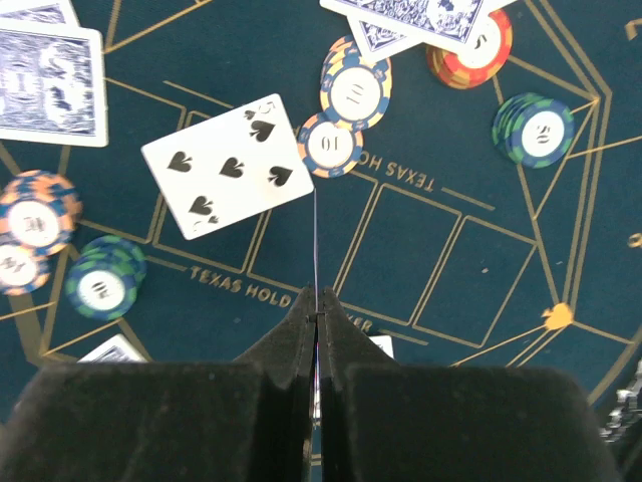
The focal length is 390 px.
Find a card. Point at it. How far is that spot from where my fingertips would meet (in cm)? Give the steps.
Where the fingertips would meet: pixel (317, 297), depth ≈ 14.9 cm
Card: pixel (233, 166), depth ≈ 24.4 cm
Ahead = object depth − fingertip depth = 24.4 − 14.9 = 9.5 cm
Right of the fingertips ≈ -5.3 cm
Down from the fingertips ≈ -6.9 cm
Total distance = √(ahead² + right² + down²) = √(9.5² + (-5.3)² + (-6.9)²) = 12.9 cm
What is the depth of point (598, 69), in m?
0.24
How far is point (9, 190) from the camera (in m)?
0.23
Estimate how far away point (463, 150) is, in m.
0.25
